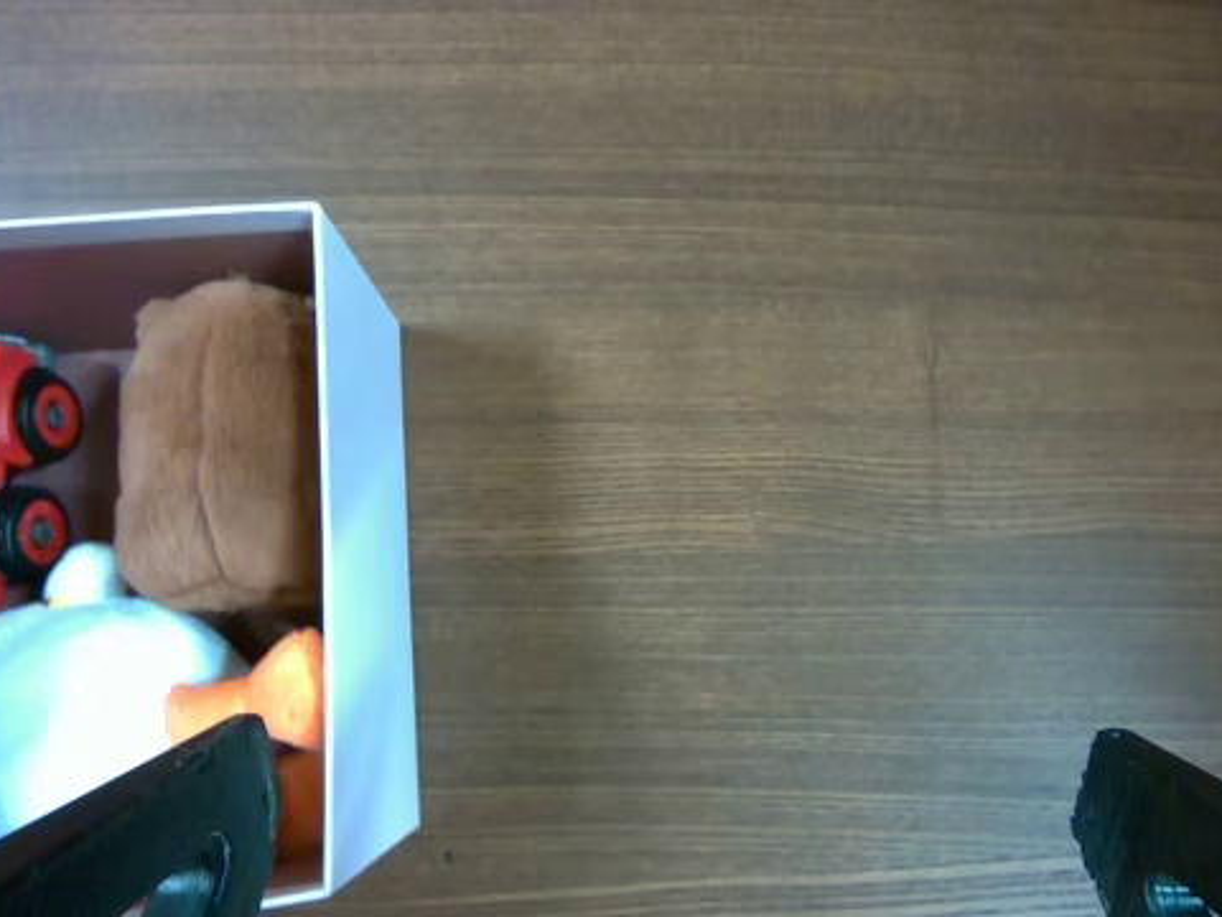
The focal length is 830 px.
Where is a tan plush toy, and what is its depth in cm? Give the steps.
Location: (217, 431)
Endpoints: (217, 281), (217, 610)
Apparent size = 610 - 281 = 329 px
Real size ~ 9.8 cm
Depth = focal length * real size / apparent size = 830 * 9.8 / 329 = 24.7 cm
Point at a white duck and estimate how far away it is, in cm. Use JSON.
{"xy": [34, 691], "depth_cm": 23.2}
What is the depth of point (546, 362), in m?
0.332
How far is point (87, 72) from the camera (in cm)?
35.0
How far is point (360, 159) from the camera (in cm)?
34.8
